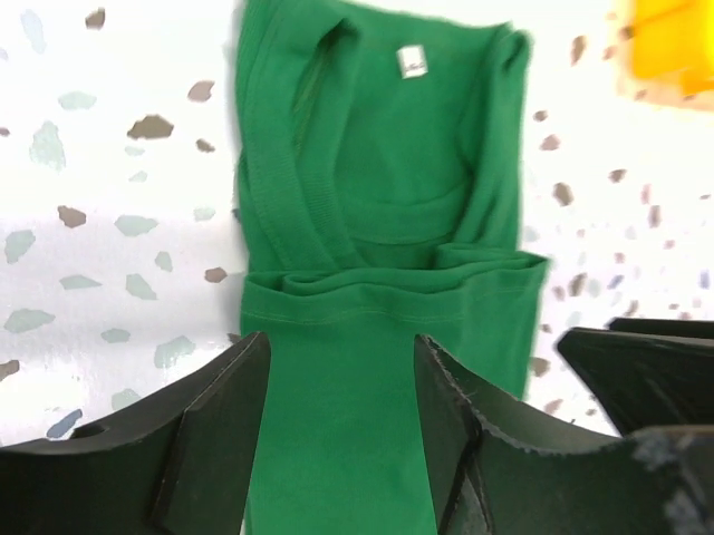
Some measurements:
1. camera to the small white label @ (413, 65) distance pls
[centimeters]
~24 cm.
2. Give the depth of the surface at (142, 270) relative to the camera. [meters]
~0.20 m.
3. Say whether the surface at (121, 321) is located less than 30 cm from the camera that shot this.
Yes.
